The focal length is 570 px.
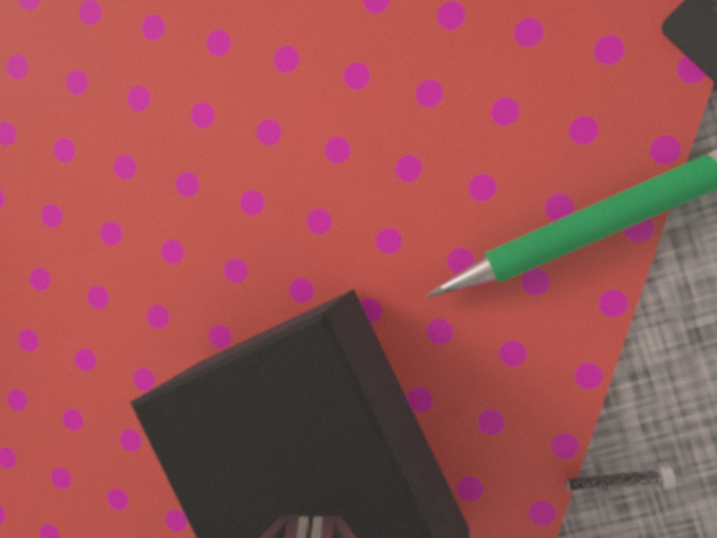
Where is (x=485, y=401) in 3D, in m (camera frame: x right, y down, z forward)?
(0.038, 0.040, 0.171)

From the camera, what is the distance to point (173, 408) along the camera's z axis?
0.140 m

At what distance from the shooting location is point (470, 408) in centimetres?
17.2

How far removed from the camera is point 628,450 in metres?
0.168

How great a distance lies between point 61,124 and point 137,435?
106mm

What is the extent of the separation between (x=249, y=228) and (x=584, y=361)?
108 mm

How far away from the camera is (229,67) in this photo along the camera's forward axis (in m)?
0.175

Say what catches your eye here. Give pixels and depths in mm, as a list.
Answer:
- pen (607, 216): 152 mm
- block (306, 446): 135 mm
- bolt (626, 479): 162 mm

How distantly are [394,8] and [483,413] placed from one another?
0.402 ft

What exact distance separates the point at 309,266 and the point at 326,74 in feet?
0.190

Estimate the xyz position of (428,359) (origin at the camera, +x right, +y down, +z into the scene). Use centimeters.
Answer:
(2.1, 2.8, 17.3)

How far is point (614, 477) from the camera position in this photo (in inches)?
6.43

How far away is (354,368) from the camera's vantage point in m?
0.135

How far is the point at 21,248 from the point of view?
19.2cm

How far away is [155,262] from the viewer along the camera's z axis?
18.4 cm
